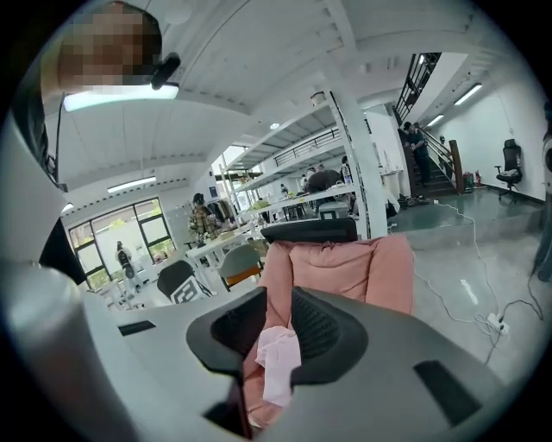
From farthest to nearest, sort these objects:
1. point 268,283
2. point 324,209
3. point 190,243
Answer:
point 190,243
point 324,209
point 268,283

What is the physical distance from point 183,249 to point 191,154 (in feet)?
9.70

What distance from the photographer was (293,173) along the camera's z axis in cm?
212.1

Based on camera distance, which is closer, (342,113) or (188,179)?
(342,113)

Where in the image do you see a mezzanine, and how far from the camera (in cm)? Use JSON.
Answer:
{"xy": [293, 143], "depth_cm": 188.5}

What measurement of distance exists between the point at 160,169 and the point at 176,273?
128.86 inches

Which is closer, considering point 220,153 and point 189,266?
point 189,266

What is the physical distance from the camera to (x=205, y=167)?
142.49 inches

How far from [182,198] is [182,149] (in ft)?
6.63

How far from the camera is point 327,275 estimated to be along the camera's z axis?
18.99 inches

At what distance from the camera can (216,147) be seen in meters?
2.96

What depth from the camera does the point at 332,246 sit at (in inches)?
20.24

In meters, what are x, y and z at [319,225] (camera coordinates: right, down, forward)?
(0.167, 0.011, 0.499)

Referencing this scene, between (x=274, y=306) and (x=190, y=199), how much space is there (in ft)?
16.53

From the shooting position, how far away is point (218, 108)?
1630 millimetres

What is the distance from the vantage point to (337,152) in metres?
1.35

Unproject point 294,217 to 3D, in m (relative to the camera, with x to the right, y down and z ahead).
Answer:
(0.648, -0.224, 4.838)

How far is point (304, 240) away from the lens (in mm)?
615
